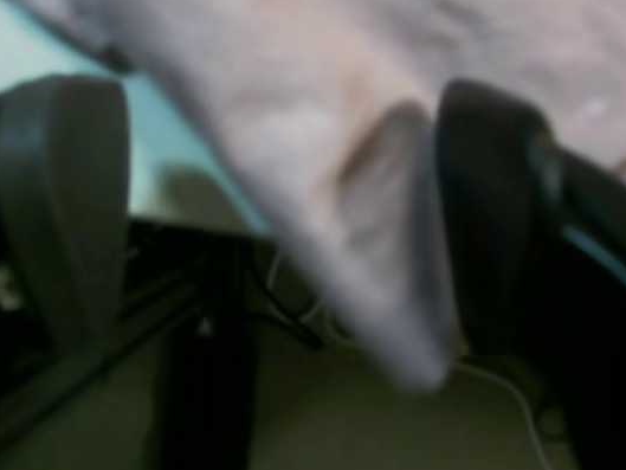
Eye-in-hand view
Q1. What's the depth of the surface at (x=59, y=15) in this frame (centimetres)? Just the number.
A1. 11.9

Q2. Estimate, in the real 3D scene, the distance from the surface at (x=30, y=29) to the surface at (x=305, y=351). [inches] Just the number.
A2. 28.7

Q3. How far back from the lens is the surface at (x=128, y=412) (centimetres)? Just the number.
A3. 84.4

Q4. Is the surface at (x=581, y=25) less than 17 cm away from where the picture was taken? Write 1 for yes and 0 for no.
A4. 1

